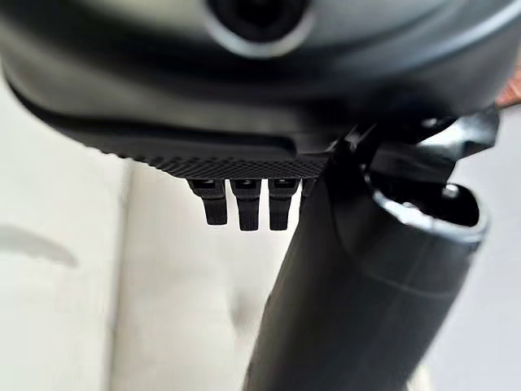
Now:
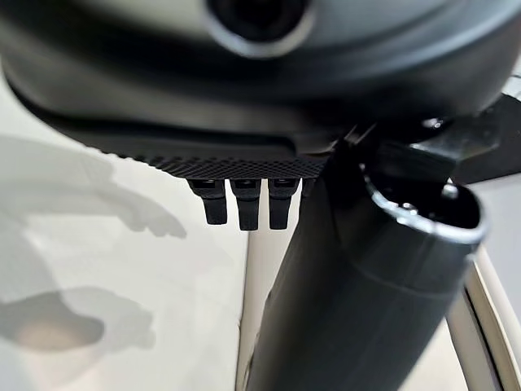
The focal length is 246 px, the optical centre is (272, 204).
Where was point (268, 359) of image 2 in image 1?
on the gripper
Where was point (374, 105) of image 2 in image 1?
on the gripper
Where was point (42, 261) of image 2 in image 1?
out of view
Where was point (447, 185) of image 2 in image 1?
on the gripper
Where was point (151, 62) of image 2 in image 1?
on the gripper
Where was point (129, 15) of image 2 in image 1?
on the gripper
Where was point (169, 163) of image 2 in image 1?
on the gripper
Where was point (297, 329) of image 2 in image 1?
on the gripper
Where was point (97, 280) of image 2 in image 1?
out of view
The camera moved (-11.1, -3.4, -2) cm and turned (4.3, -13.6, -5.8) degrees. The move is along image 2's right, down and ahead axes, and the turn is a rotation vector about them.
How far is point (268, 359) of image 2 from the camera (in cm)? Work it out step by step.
Match in image 1: it moves with the camera, so can't triangulate
Depth by eye ≈ 7.4 cm
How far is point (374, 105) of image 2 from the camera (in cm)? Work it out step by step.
Match in image 1: it moves with the camera, so can't triangulate
Depth by eye ≈ 5.1 cm
